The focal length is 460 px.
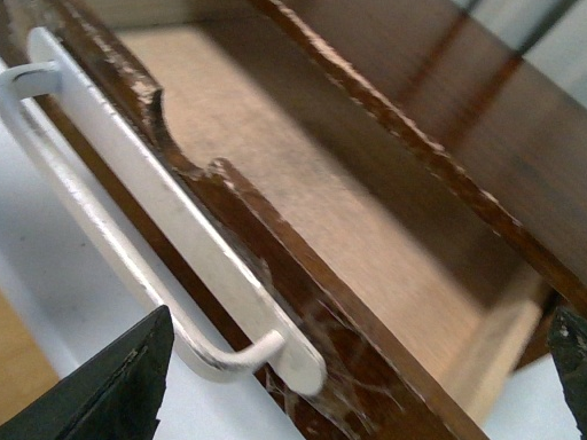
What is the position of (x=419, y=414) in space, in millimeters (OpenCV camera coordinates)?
(41, 63, 146)

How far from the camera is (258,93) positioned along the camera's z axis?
1.066 feet

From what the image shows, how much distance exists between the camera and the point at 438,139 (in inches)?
8.77

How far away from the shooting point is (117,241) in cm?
17.0

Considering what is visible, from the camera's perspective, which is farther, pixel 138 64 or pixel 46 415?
pixel 138 64

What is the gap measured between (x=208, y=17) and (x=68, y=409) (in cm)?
33.6

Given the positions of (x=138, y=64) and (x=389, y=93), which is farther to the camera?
(x=389, y=93)

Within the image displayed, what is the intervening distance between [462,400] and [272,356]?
0.079 m

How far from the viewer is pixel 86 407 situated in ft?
0.239

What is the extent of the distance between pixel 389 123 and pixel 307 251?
9.8 cm

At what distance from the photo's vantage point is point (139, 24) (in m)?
0.307

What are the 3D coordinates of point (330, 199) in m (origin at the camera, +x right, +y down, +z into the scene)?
(0.024, -0.013, 0.286)

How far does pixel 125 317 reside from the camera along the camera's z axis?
1.063 ft

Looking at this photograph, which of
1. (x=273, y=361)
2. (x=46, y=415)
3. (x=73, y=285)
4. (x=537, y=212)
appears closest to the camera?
(x=46, y=415)

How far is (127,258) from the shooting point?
0.168m

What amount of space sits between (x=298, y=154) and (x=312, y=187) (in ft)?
0.095

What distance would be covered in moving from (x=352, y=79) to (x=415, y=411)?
15.9 cm

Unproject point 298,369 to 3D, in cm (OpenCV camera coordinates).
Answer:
(0.2, 5.7, 17.3)

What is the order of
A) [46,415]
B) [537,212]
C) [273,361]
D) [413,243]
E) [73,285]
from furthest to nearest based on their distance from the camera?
[73,285]
[413,243]
[537,212]
[273,361]
[46,415]

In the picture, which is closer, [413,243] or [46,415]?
[46,415]

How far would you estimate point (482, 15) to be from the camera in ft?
1.547

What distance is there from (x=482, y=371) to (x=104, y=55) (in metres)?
0.206

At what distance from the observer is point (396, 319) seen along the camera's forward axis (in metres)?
0.247
